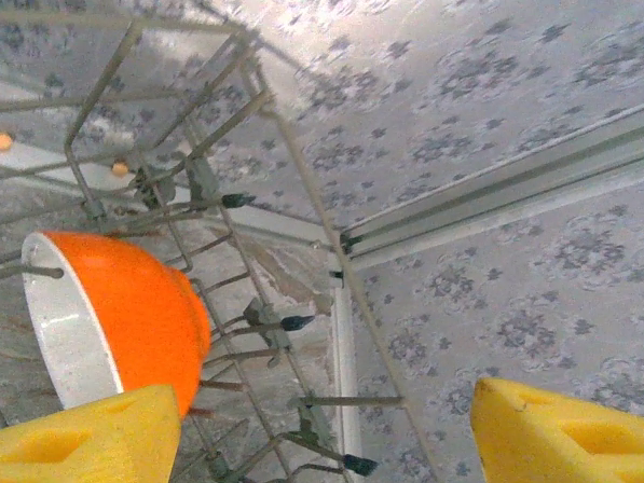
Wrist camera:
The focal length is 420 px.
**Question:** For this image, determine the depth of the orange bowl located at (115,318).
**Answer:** Around 15.3 cm.

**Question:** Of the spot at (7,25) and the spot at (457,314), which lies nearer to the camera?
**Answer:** The spot at (7,25).

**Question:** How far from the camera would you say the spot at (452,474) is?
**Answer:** Around 39.4 cm.

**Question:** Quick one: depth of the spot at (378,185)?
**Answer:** Around 41.1 cm.

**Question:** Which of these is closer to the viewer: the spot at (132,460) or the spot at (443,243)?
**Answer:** The spot at (132,460).

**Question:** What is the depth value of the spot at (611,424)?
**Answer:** Around 7.0 cm.

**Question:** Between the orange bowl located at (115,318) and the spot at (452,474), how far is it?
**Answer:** Around 36.7 cm.

